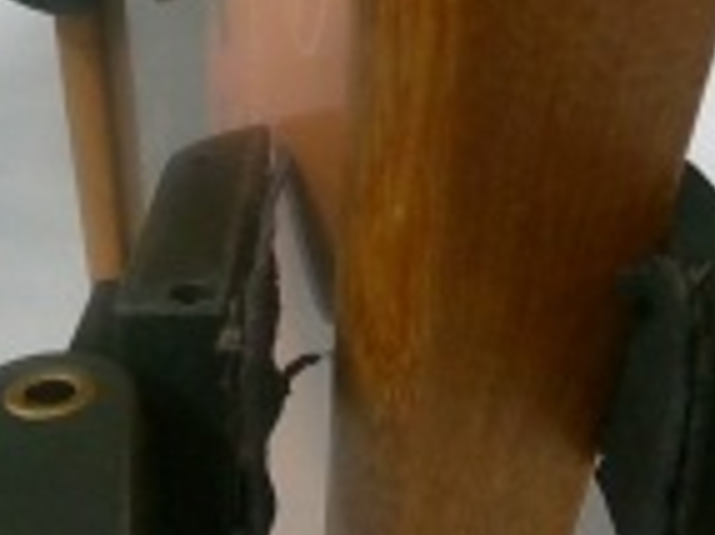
The rail seen at (557, 152) is how far from the camera? Report lengths in m.
Approximately 0.071 metres
I want to know how far pixel (227, 412) is from the camera. Report lengths in m.
Approximately 0.074 metres
Which lies at a shorter distance from the camera: pixel (157, 387) or pixel (32, 117)?
Pixel (157, 387)
Report the depth value at pixel (352, 382). Report lengths in m.
Approximately 0.083 metres
How far does the camera sit from pixel (12, 162)? Report lengths in m.
Approximately 0.317 metres
Range to pixel (707, 352)? Report lengths in m.
Approximately 0.075 metres
How far is pixel (227, 412) from the rail seen at (557, 152)? Report lengths in m.
Approximately 0.028 metres
Estimate the distance from the camera to pixel (372, 37). Report lengths in m.
Approximately 0.066 metres
